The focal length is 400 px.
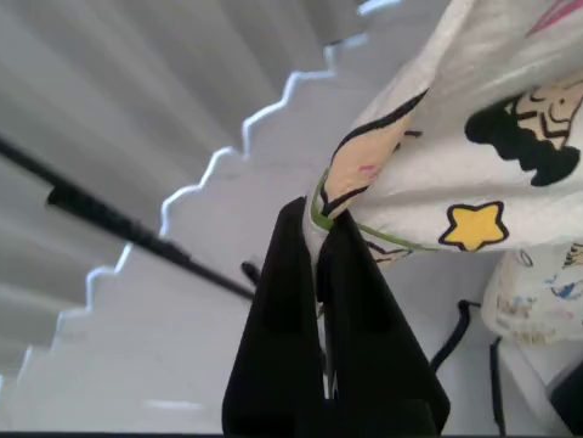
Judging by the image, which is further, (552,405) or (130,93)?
(130,93)

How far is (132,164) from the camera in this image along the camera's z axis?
4.019 feet

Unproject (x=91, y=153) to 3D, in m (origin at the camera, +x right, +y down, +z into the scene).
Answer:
(-0.576, -0.188, 1.114)

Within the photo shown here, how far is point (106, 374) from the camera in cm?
122.2

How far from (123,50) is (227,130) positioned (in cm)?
43.4

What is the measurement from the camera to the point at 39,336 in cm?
130.4

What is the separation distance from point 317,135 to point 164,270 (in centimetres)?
68.1

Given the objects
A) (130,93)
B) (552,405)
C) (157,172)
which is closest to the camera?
(552,405)

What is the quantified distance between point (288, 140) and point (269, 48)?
0.301 m

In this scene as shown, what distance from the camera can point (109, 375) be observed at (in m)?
1.217

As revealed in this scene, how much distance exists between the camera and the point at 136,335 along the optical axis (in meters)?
1.241

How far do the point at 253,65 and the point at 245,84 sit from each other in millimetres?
68

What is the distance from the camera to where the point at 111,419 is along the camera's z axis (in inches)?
45.52

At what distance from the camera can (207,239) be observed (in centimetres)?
130.9

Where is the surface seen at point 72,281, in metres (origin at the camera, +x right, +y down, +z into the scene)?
(-0.749, 0.214, 1.316)

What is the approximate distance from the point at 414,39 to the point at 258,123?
0.604 m

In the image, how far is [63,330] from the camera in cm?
134.4

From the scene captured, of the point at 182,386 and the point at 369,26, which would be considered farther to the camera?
the point at 369,26

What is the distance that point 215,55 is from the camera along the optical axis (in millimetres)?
1170

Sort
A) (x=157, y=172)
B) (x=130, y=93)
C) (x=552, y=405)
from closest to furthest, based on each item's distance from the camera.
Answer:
(x=552, y=405) → (x=130, y=93) → (x=157, y=172)

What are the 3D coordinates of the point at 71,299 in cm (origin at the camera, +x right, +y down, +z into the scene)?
(-75.2, 27.6, 131.3)

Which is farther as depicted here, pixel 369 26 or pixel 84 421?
pixel 369 26

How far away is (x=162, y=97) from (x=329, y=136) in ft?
1.760
